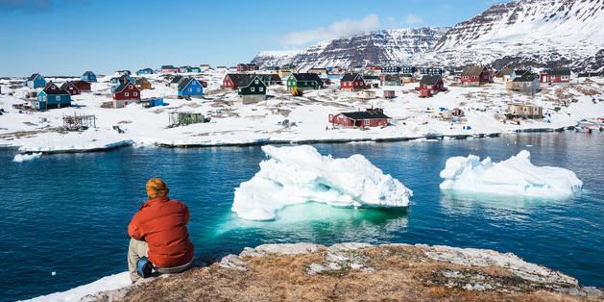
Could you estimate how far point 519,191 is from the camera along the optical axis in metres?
39.1

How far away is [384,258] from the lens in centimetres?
1426

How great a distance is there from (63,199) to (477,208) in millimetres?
35561

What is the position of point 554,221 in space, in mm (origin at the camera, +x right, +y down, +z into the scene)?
(18387, 5139, 31578)

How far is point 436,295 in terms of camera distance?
1127cm

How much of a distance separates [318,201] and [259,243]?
9.87 meters

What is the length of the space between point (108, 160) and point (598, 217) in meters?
55.8

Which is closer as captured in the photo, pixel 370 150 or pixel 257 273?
pixel 257 273

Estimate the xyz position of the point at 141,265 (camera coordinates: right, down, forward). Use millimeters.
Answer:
(-4321, 3092, 11688)

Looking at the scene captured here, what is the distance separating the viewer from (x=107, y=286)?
539 inches

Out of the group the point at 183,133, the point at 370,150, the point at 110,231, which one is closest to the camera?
the point at 110,231

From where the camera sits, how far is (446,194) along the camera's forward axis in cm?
3953

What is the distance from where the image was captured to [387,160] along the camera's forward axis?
187ft

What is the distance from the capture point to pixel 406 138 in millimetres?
78000

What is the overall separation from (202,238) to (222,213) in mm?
5587

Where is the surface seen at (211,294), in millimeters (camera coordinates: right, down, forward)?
(-2301, 3659, 11055)

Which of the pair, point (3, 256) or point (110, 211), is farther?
point (110, 211)

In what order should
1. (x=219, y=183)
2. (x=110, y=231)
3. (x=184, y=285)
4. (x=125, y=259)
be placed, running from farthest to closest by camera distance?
1. (x=219, y=183)
2. (x=110, y=231)
3. (x=125, y=259)
4. (x=184, y=285)

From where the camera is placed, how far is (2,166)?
5494cm

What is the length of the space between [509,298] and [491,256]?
4.66 meters

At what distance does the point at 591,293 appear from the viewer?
11.8m

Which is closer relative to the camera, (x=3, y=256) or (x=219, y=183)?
(x=3, y=256)

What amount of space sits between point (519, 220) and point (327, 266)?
2407cm
